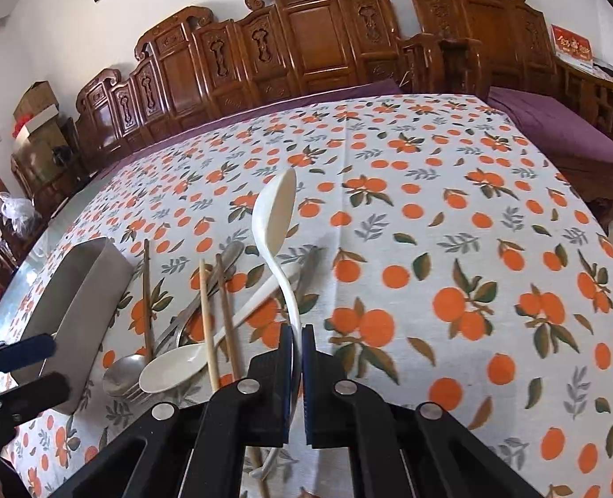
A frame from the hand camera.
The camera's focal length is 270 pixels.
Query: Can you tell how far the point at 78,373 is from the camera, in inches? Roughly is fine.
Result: approx. 7in
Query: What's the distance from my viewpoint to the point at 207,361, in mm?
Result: approx. 178mm
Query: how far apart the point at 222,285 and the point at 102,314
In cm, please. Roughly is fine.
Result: approx. 15cm
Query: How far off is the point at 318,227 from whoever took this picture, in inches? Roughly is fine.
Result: approx. 10in
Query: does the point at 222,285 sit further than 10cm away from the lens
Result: yes
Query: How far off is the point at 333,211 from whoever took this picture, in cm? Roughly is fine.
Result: approx. 27cm
